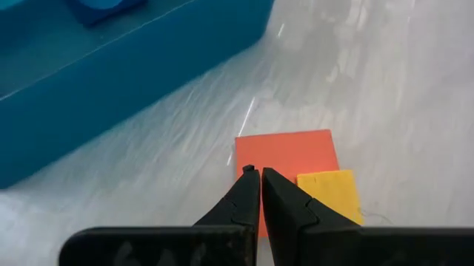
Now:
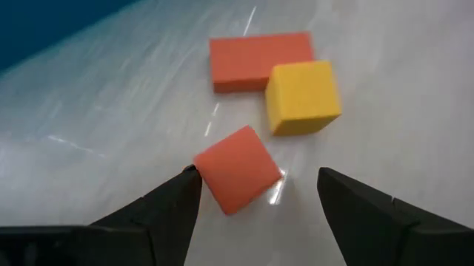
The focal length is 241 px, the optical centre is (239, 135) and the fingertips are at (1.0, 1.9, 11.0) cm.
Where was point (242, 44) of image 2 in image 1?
[264, 142]
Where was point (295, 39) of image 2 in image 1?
[316, 139]
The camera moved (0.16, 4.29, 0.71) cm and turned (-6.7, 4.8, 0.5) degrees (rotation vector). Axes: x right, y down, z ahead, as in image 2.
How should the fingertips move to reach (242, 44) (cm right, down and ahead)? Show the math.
Same point in image 1: (264, 142)
Lens distortion: small
Without the rotation = (264, 142) rotated by (6.7, -4.8, -0.5) degrees = (244, 114)
Shift in y = 114 - 44 = 70 px
Pixels from centre = 114 - 135 = -21 px
Depth = (focal length × move down - pixels from centre × move ahead) / shift = (241 × 4.29 - (-21) × 0.71) / 70 = (1033.89 - (-14.91)) / 70 = 1048.8 / 70 = 15.0 cm
Right of the camera = (x - centre x) × depth / focal length = (242 - 239) × 15.0 / 241 = 0.2 cm
Down from the camera = (y - centre y) × depth / focal length = (44 - 135) × 15.0 / 241 = -5.7 cm
From the fingertips = (right, down, depth) - fingertips = (0.2, -5.7, 15.0) - (1.0, 1.9, 11.0) = (-0.8, -7.6, 4.0) cm
If I closed now, would that point be between the fingertips? no
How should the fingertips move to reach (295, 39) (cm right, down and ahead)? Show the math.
Same point in image 1: (316, 139)
Lens distortion: small
Without the rotation = (316, 139) rotated by (6.7, -4.8, -0.5) degrees = (294, 110)
Shift in y = 110 - 39 = 71 px
Pixels from centre = 110 - 135 = -25 px
Depth = (focal length × move down - pixels from centre × move ahead) / shift = (241 × 4.29 - (-25) × 0.71) / 71 = (1033.89 - (-17.75)) / 71 = 1051.64 / 71 = 14.8 cm
Right of the camera = (x - centre x) × depth / focal length = (295 - 239) × 14.8 / 241 = 3.4 cm
Down from the camera = (y - centre y) × depth / focal length = (39 - 135) × 14.8 / 241 = -5.9 cm
From the fingertips = (right, down, depth) - fingertips = (3.4, -5.9, 14.8) - (1.0, 1.9, 11.0) = (2.4, -7.8, 3.8) cm
If I closed now, would that point be between the fingertips? no
